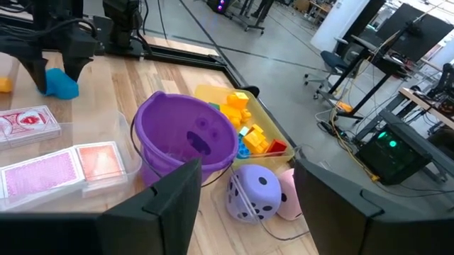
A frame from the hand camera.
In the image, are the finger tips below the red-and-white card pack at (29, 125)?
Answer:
yes
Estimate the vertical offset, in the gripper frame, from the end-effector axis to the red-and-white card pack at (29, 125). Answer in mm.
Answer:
down 72 mm
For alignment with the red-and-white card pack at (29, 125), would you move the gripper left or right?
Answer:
left
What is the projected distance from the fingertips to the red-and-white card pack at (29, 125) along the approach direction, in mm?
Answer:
260 mm
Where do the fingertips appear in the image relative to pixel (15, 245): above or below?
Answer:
above
